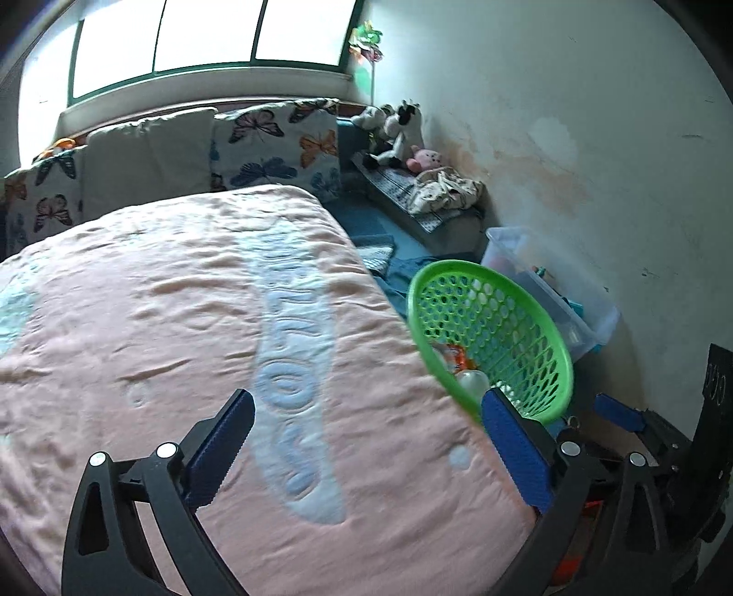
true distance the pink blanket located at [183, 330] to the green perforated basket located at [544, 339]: 49 centimetres
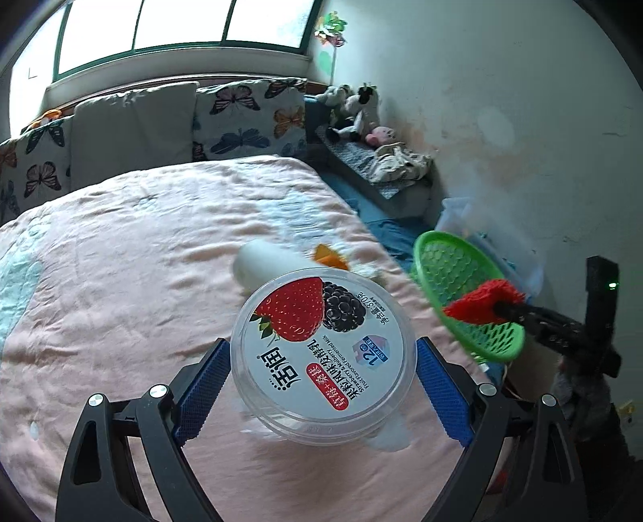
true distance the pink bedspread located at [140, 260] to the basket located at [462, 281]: 58 centimetres
